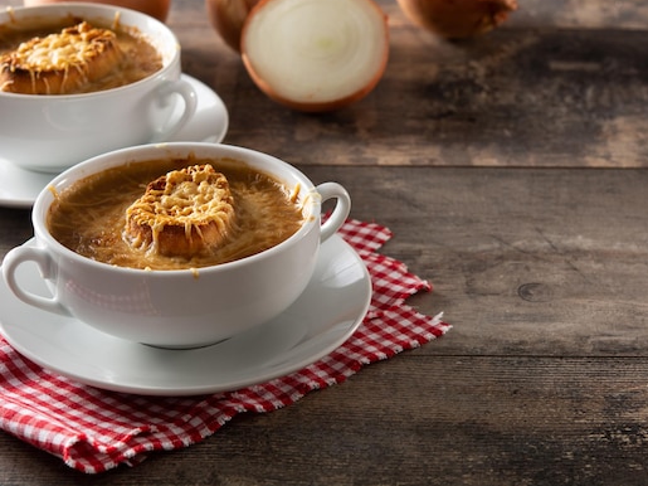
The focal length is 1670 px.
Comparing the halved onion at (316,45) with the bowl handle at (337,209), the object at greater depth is the halved onion.
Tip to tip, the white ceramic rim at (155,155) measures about 11.9 centimetres.
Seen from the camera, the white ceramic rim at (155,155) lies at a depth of 73.3 centimetres.
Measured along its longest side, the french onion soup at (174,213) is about 10.5 centimetres.
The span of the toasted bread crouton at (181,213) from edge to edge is 4.7 centimetres.
